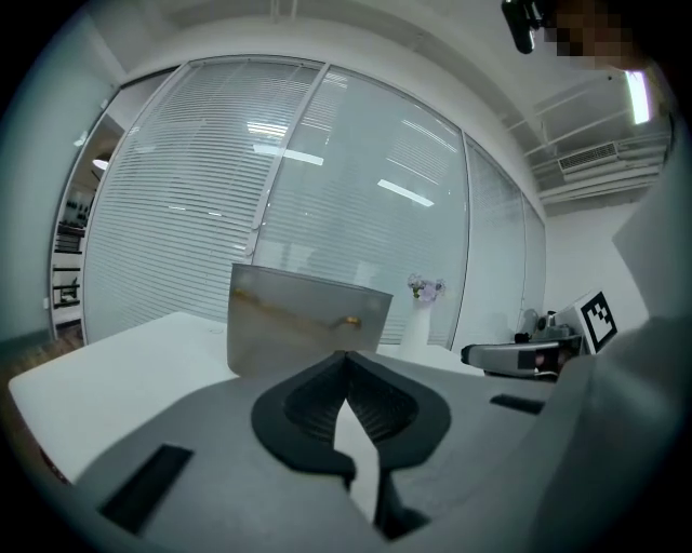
From the viewpoint of this photo, the vase at pixel 421,317 is 52.2cm away.
The picture puts the point at 363,339 at a depth of 34.0cm.
Straight-line distance, the vase at pixel 421,317 to the point at 242,160: 94.3cm.
Between the point at 265,133 and the point at 393,145, the one more in the foreground is the point at 265,133.
The vector from the point at 291,135 to the point at 265,133 has a length of 12.4cm.
The distance between the lens and the point at 291,135 is 59.0cm.
The real-world distance between the point at 271,206 and the point at 393,145 is approximately 71.7cm.
The distance between the lens and the point at 242,160 is 54.4cm.
